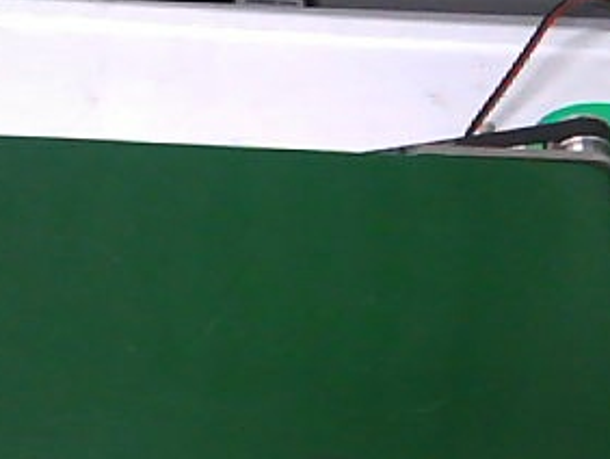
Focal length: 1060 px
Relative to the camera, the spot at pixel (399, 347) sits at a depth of 347 millimeters.
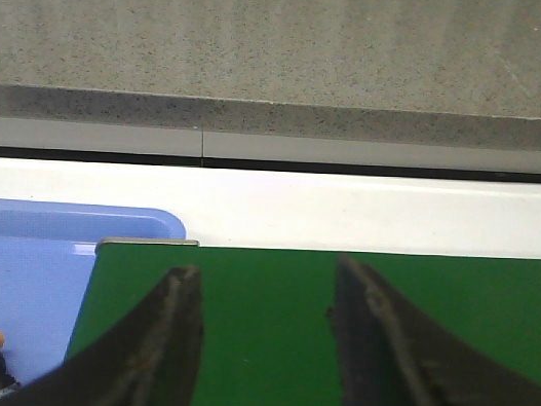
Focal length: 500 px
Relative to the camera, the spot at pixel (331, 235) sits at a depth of 521 millimeters.
